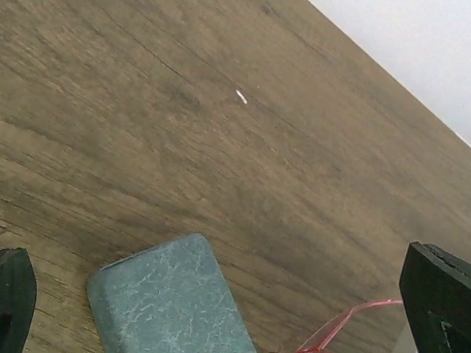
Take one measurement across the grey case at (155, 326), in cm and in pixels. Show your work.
True size ≈ 6.8 cm
Opposite edges: (104, 347), (232, 297)
Size in pixels = √((232 - 104)² + (347 - 297)²) = 137 px
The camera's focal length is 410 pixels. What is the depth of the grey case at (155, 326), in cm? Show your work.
Distance = focal length · true size / size in pixels = 410 · 6.8 / 137 = 20.4 cm
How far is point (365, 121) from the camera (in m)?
0.469
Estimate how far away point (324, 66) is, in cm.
47.3
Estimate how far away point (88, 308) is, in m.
0.207
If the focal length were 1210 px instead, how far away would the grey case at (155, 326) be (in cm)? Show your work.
Distance = focal length · true size / size in pixels = 1210 · 6.8 / 137 = 60.1 cm
